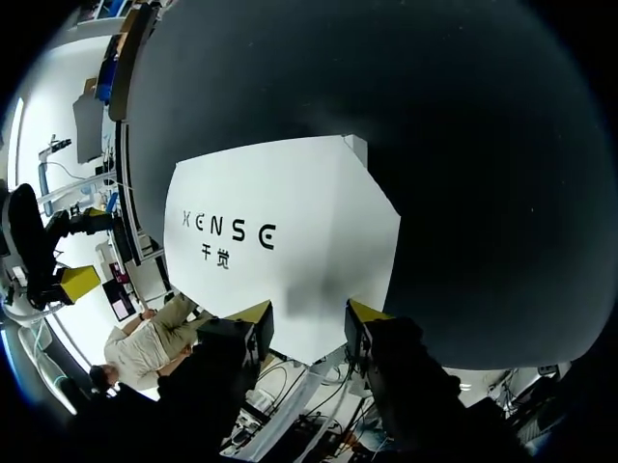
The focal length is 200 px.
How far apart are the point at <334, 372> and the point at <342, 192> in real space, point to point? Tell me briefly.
Best guess: 125.9 cm.

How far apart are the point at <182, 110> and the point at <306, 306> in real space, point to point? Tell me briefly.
Best guess: 31.8 cm.

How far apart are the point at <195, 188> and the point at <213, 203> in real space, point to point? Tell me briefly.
Best guess: 3.7 cm.

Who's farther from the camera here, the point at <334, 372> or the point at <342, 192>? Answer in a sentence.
The point at <334, 372> is deeper.

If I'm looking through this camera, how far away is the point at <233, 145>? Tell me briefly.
Somewhere near 18.8 cm.

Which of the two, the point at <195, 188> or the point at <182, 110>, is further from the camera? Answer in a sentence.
The point at <182, 110> is deeper.

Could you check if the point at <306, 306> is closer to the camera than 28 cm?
Yes

